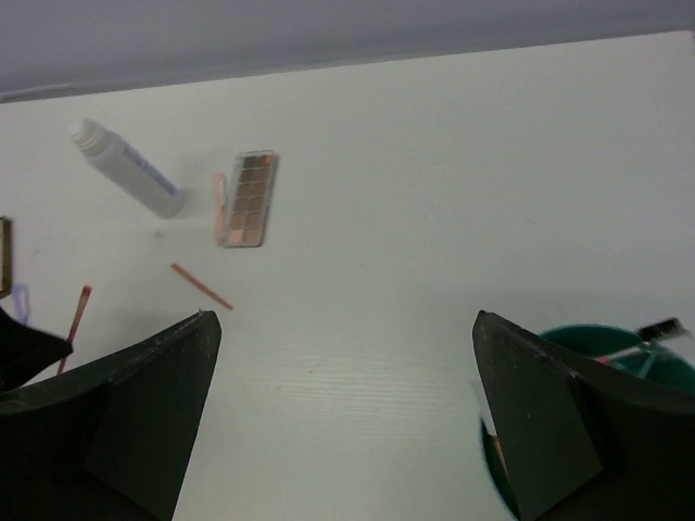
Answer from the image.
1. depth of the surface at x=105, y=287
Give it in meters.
Roughly 0.525 meters.
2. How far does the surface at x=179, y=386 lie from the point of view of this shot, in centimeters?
Roughly 11.4 centimeters.
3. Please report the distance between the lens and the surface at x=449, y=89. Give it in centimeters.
51.8 centimeters.
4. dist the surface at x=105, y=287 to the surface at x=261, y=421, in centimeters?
Around 27.1 centimeters, point to point.
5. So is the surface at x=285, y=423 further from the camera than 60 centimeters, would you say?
No
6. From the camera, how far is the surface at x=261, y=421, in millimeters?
Maybe 413 millimeters.
